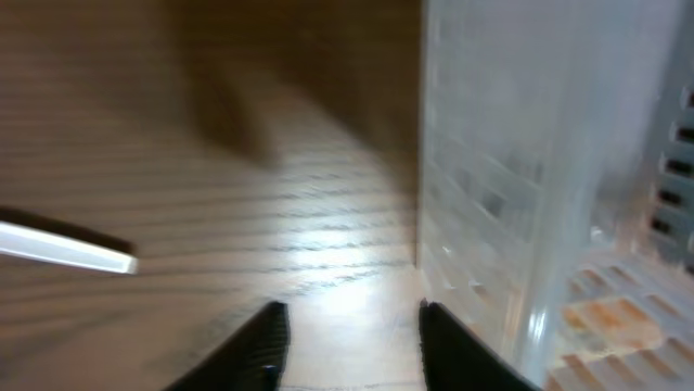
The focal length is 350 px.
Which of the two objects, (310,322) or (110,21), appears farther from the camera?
(310,322)

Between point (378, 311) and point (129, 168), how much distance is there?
11.9 centimetres

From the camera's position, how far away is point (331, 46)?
11.8 centimetres

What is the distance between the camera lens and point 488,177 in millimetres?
146

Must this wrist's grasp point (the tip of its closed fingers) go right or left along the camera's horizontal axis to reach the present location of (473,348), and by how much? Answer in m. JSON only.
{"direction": "right", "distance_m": 0.024}

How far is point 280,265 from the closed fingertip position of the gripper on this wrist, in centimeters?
5.9

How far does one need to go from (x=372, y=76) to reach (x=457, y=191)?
0.190 ft

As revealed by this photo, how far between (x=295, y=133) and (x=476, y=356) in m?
0.092

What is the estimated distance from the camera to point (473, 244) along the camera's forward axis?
0.158 metres

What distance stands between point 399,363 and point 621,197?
134 millimetres

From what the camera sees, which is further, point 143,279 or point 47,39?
point 143,279

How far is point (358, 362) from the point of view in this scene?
17.6cm

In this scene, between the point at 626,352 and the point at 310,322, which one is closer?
the point at 626,352

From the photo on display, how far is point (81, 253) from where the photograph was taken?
0.130 metres

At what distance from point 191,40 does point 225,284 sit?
3.64 inches

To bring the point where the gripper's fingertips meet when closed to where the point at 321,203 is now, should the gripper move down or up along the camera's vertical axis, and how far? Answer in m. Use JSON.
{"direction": "up", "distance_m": 0.031}

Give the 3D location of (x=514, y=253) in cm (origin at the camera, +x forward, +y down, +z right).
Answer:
(16.5, 2.7, 7.7)

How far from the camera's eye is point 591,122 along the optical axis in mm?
145

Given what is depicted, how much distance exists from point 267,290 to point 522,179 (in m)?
0.119

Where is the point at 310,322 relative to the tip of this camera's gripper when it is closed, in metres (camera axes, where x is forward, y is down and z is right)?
(0.066, 0.024, -0.017)

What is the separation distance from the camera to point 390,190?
0.467 ft

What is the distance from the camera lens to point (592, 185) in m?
0.158

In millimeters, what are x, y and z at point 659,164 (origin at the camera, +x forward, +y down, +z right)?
(150, -14, 134)

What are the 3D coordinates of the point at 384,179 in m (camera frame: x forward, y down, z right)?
(0.140, -0.007, 0.014)

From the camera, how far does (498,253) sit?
16.3 centimetres
